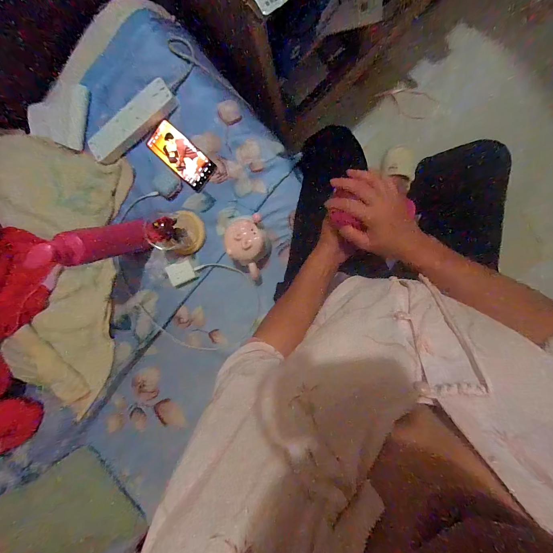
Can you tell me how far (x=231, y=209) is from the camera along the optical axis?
61.6 cm

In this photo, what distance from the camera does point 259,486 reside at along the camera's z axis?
185 millimetres

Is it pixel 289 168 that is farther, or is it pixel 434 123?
pixel 434 123

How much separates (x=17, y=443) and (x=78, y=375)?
9.94 inches

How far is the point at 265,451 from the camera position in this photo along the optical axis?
206 mm

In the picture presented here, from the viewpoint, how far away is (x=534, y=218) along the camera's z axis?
930mm

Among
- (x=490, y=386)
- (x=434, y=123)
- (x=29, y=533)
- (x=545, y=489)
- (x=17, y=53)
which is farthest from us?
(x=434, y=123)

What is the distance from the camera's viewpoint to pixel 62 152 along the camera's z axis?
0.59 m

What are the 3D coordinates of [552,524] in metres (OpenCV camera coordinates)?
(0.146, 0.132, 0.145)

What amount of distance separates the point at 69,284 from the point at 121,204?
9.31 inches

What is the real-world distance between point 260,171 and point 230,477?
1.797 feet

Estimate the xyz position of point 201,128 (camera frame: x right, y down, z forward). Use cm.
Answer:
(-16.3, -32.2, 59.4)

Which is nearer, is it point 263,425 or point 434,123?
point 263,425

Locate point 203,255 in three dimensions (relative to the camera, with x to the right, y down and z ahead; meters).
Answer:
(-0.172, -0.049, 0.639)

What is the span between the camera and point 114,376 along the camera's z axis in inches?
28.24

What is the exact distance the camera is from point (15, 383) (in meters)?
0.67

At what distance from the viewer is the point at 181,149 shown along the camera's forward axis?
0.61 metres

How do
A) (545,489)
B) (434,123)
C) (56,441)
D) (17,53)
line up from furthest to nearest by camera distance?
(434,123) > (56,441) > (17,53) > (545,489)

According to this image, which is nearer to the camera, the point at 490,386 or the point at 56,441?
the point at 490,386

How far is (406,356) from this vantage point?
0.26 metres

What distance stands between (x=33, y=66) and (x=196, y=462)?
0.82m

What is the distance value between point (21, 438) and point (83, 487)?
218 mm

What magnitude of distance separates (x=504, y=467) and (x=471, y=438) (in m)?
0.02
